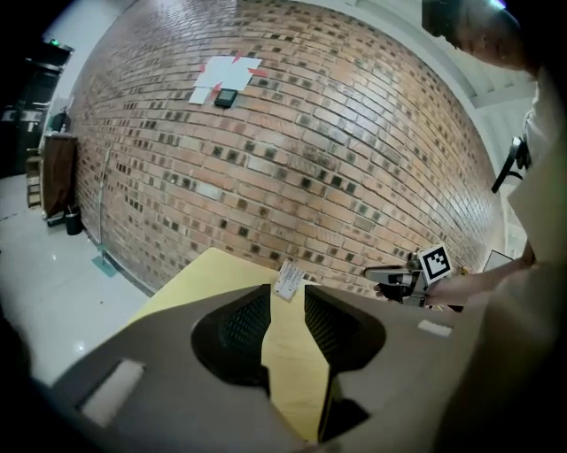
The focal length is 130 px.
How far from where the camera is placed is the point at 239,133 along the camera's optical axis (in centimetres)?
48.6

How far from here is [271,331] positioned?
1.097 feet

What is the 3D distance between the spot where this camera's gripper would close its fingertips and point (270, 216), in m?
0.484

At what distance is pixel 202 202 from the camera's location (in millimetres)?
563

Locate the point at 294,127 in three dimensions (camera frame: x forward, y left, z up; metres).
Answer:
(0.482, -0.039, 0.397)

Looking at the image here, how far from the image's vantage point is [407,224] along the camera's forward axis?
0.591m

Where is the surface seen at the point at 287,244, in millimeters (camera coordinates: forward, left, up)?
(616, -11, -98)

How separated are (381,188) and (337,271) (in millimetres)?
468

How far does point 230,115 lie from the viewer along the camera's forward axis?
46.3 centimetres

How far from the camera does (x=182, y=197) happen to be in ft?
1.823

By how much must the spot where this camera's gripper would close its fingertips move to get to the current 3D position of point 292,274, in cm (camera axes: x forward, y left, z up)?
(38.1, -2.2, -14.3)

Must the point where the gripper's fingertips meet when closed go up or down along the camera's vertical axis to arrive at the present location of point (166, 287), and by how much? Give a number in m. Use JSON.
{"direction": "down", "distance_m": 0.144}

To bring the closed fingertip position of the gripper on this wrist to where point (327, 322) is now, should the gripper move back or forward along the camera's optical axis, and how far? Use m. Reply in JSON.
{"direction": "back", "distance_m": 0.041}

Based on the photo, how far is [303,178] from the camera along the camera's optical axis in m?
0.539

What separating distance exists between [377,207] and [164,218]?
43.50 inches

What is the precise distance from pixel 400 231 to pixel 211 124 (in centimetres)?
109.2

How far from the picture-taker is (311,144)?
0.501 meters

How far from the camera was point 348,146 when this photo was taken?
0.498 metres

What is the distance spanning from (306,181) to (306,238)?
254 millimetres

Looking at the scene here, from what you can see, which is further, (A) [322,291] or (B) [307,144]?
(B) [307,144]

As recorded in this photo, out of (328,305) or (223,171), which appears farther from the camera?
(223,171)

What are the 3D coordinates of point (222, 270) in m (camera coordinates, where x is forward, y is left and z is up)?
(0.505, 0.257, -0.193)

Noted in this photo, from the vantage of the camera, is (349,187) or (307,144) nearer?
(307,144)

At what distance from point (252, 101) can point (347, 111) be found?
0.416 meters

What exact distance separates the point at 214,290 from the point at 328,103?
86.3 centimetres
